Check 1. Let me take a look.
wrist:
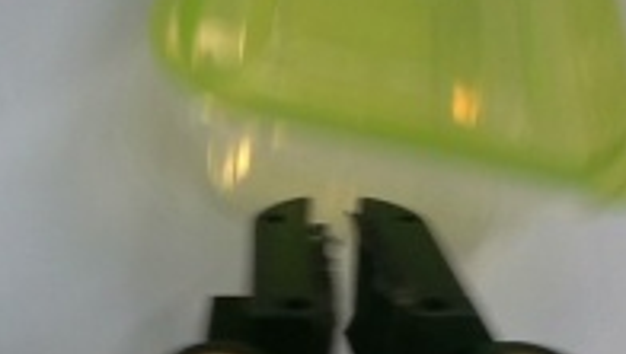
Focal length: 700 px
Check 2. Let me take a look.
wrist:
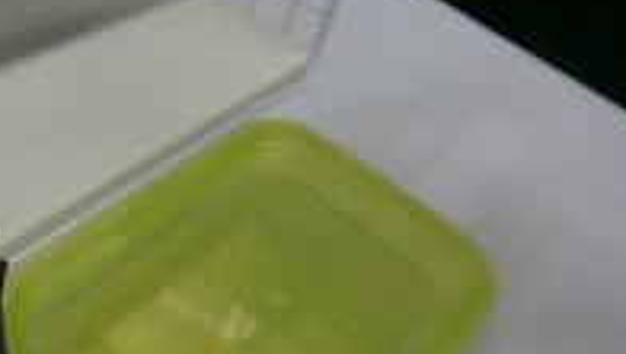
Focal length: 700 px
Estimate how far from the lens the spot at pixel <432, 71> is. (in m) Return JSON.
{"value_m": 0.452}
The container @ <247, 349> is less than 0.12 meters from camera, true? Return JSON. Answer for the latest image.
{"value": false}
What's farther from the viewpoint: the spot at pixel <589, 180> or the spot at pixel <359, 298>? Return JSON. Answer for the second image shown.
{"value": "spot at pixel <589, 180>"}
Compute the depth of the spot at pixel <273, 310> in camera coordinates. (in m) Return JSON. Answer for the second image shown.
{"value_m": 0.262}
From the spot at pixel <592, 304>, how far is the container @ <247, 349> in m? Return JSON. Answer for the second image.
{"value_m": 0.179}
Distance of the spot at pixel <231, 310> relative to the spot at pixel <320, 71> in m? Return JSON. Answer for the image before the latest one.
{"value_m": 0.133}
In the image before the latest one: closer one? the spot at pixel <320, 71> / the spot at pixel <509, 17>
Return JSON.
{"value": "spot at pixel <320, 71>"}
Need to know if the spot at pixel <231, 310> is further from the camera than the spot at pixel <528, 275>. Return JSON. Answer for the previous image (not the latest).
{"value": false}
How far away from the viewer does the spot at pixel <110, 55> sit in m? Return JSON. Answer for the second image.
{"value_m": 0.328}
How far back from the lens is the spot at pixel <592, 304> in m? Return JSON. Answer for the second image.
{"value_m": 0.333}
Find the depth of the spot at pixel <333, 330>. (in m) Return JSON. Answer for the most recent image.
{"value_m": 0.264}
